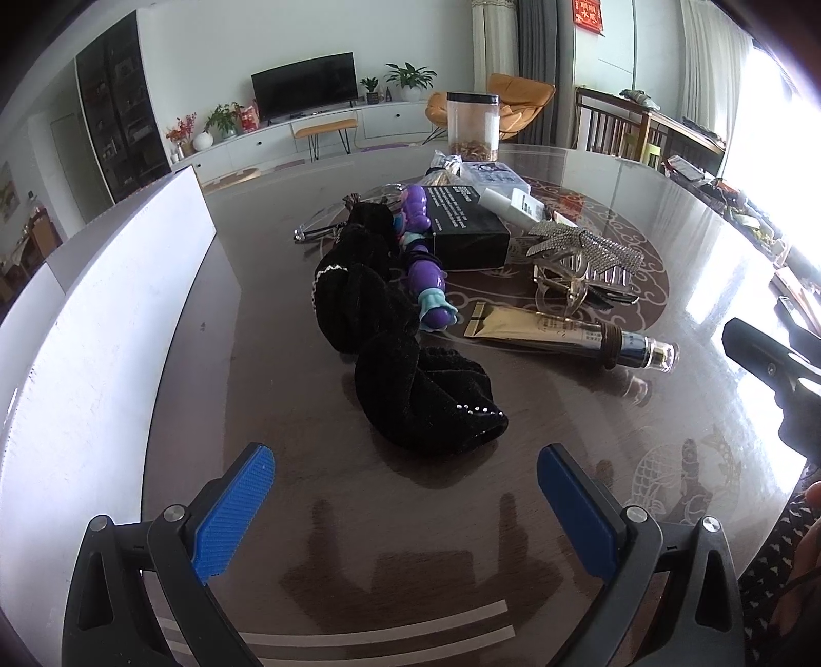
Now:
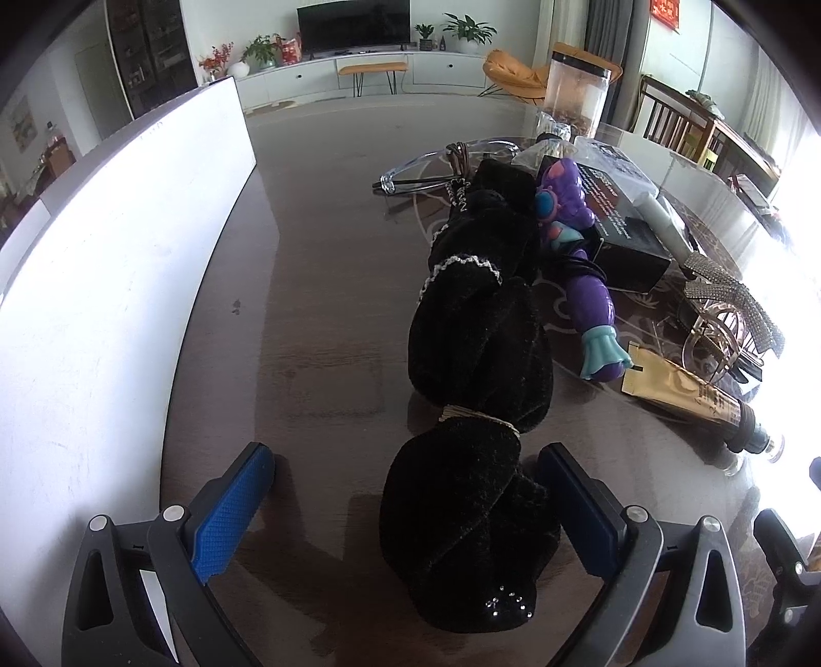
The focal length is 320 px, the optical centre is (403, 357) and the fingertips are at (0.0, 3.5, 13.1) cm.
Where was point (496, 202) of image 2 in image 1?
[356, 230]
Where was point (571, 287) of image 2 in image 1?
[410, 271]
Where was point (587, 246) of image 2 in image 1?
[424, 242]
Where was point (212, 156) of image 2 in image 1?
[184, 230]
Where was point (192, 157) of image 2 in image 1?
[170, 232]
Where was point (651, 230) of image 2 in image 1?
[496, 217]
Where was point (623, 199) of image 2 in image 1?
[474, 202]
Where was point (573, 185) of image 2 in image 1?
[416, 203]
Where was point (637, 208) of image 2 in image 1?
[480, 203]
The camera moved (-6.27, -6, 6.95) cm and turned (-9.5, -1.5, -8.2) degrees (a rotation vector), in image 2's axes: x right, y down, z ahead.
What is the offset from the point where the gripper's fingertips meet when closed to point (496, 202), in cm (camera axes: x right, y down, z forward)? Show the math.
Same point in image 1: (356, 230)
Lens distortion: too large to triangulate
Depth: about 14.0 cm
Right of the camera: about 4.6 cm
Down from the camera: about -7.7 cm
From the fingertips = (right, down, depth) - fingertips = (4.6, -7.7, 14.0) - (0.0, 3.5, 13.1) = (4.6, -11.2, 0.9) cm
Would closing now pinch that exact spot? no
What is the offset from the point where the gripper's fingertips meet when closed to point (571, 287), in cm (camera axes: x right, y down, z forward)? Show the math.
Same point in image 1: (410, 271)
Lens distortion: too large to triangulate
Depth: about 13.6 cm
Right of the camera: about 8.1 cm
Down from the camera: about -3.3 cm
From the fingertips = (right, down, depth) - fingertips = (8.1, -3.3, 13.6) - (0.0, 3.5, 13.1) = (8.1, -6.8, 0.5) cm
Would closing now pinch that exact spot? no
